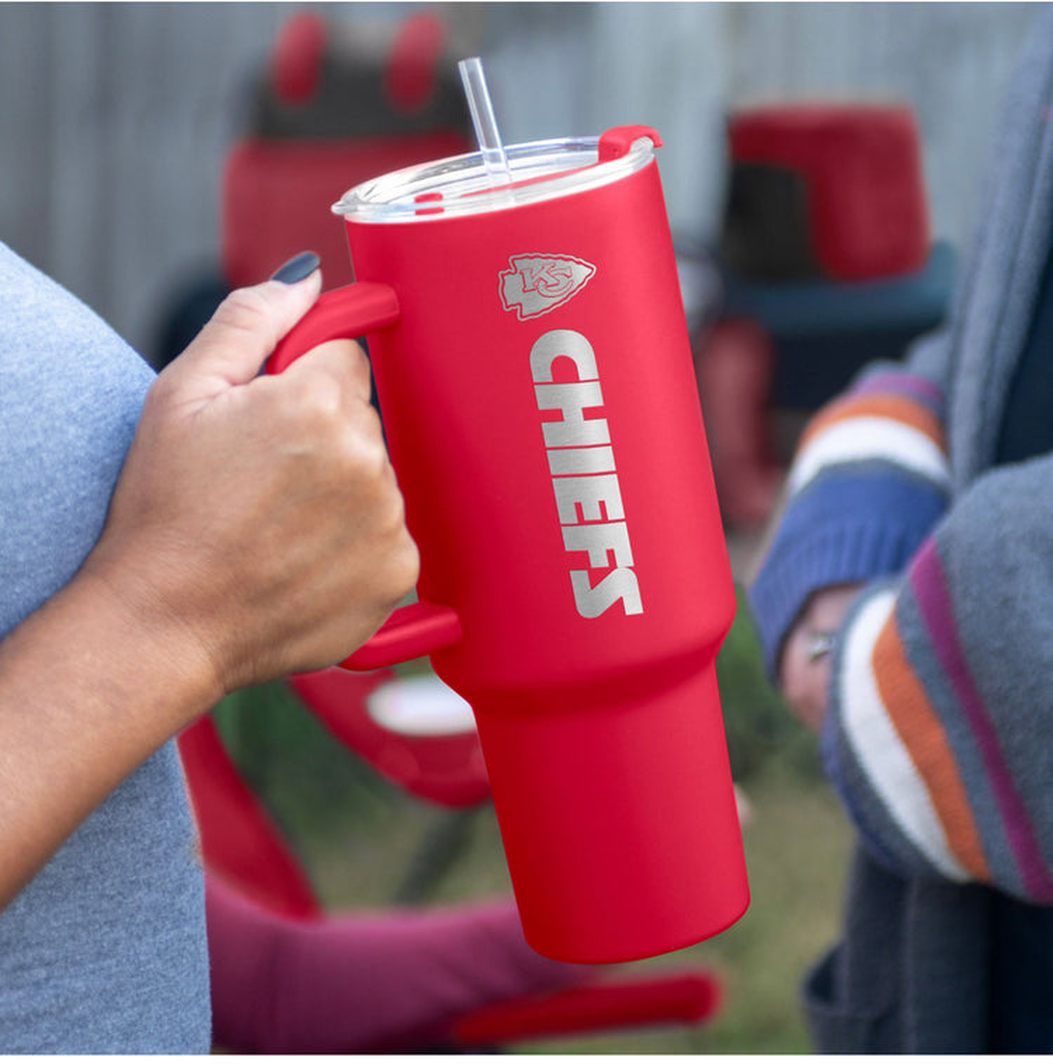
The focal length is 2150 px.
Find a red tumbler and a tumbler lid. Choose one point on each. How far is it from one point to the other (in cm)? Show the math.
Red tumbler: pixel (556, 525), depth ≈ 65.3 cm
Tumbler lid: pixel (479, 188), depth ≈ 65.5 cm
Difference across the image ≈ 10.5 cm
Depth difference = 65.5 - 65.3 = 0.2 cm
Total distance = sqrt(difference across the image^2 + depth difference^2) = sqrt(10.5^2 + 0.2^2) = 10.5 cm
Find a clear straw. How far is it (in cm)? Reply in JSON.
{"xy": [485, 122], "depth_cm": 68.3}
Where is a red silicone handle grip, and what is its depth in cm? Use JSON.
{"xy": [351, 324], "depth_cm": 65.1}
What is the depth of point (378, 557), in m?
0.66
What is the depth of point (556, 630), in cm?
65.9
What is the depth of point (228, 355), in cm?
65.0
